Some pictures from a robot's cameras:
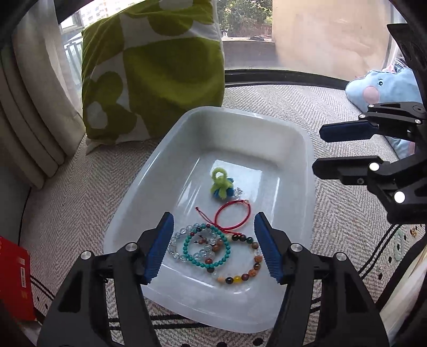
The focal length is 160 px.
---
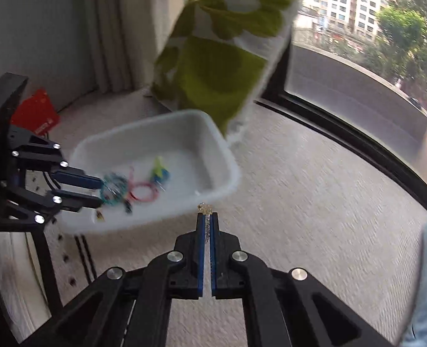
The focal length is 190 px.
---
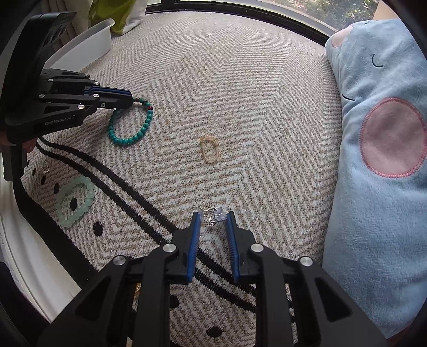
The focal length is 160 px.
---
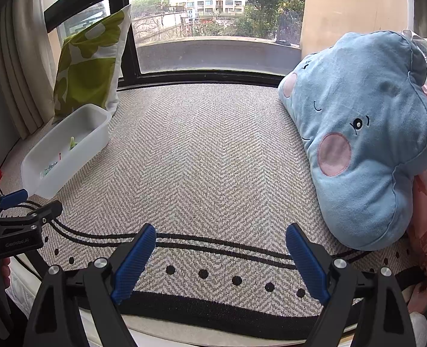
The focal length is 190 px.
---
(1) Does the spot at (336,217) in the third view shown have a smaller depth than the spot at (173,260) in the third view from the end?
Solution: No.
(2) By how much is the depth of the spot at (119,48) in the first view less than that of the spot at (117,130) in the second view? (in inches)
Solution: 4.6 inches.
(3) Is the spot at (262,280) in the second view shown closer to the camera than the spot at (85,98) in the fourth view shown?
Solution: Yes.
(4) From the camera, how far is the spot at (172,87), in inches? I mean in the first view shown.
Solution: 10.1 inches.
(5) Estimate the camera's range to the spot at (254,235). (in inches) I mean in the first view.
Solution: 8.2 inches.
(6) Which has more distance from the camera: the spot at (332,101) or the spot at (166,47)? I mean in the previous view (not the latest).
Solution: The spot at (166,47).
